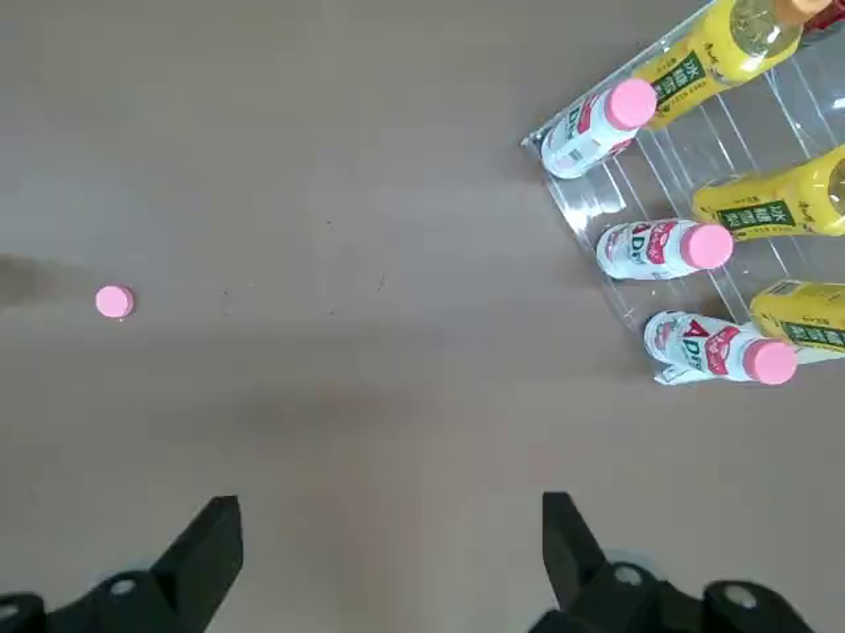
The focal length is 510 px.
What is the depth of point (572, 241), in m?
0.629
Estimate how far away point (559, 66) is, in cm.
60.6
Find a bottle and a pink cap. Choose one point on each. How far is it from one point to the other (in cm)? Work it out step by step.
Bottle: pixel (600, 125), depth ≈ 45.1 cm
Pink cap: pixel (631, 102), depth ≈ 42.2 cm
Offset across the image ≈ 1.9 cm
Depth offset = 45.1 − 42.2 = 2.9 cm
Distance = √(offset across the image² + depth offset²) = √(1.9² + 2.9²) = 3.5 cm
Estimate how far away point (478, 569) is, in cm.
67.0
